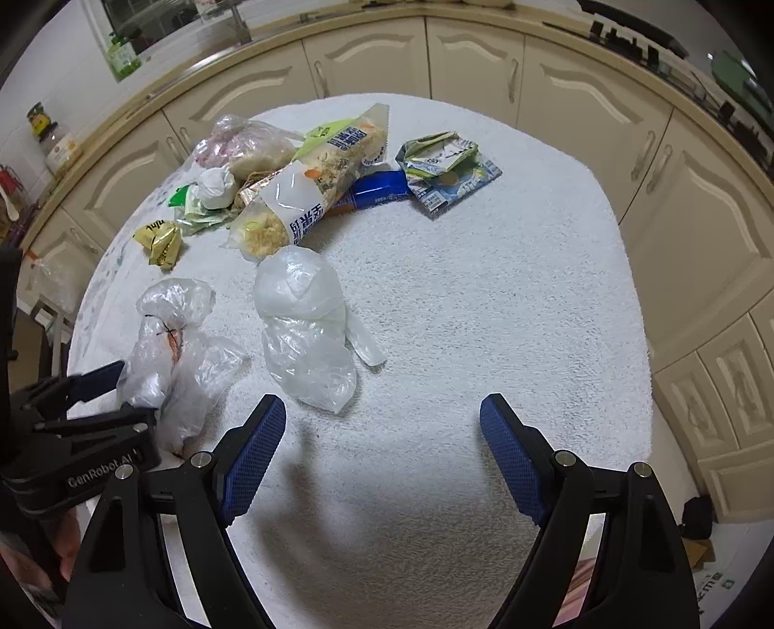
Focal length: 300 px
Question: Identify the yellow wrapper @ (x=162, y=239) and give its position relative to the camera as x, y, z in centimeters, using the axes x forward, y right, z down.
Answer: (20.0, -18.7, -6.7)

